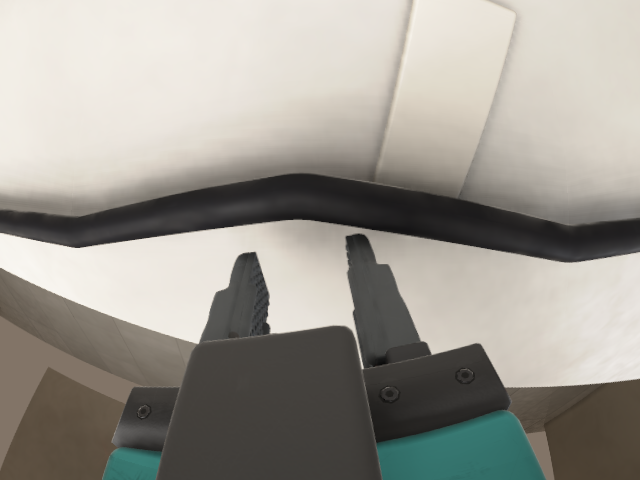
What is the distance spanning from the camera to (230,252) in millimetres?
205

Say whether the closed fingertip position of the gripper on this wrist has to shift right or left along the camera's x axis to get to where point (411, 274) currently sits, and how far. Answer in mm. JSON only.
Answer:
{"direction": "right", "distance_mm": 67}

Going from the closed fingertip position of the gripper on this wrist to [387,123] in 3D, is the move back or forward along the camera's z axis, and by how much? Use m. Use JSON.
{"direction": "back", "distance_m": 0.019}

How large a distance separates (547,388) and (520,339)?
103.44 inches

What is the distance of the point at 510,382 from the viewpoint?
0.293 meters

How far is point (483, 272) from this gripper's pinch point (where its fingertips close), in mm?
124

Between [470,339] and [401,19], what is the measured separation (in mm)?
242

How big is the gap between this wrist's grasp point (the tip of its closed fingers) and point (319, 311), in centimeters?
8.6

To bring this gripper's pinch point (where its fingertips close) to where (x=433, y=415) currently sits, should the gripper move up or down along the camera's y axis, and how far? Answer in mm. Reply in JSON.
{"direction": "down", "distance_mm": 22}

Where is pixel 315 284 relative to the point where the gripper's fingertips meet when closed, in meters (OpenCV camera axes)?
(0.004, 0.017, 0.058)

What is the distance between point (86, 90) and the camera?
13.7 centimetres

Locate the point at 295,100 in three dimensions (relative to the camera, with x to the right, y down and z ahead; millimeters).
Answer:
(-12, -66, 140)

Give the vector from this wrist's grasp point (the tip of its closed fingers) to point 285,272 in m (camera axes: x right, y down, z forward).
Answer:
(-0.016, 0.008, 0.053)

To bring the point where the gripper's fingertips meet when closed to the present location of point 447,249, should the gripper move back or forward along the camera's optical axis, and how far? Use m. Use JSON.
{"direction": "forward", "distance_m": 0.028}

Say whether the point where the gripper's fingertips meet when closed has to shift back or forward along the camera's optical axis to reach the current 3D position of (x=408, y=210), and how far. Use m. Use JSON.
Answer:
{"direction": "back", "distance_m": 0.026}

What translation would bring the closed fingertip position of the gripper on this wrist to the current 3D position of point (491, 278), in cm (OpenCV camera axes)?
(12.6, 1.3, 3.9)

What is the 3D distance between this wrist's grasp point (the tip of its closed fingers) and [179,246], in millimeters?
103

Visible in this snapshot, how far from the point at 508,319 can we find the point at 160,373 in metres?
2.712

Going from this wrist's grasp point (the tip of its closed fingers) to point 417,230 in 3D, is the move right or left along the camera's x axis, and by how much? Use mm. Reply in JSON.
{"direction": "right", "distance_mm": 50}

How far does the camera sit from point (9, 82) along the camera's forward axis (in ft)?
0.421
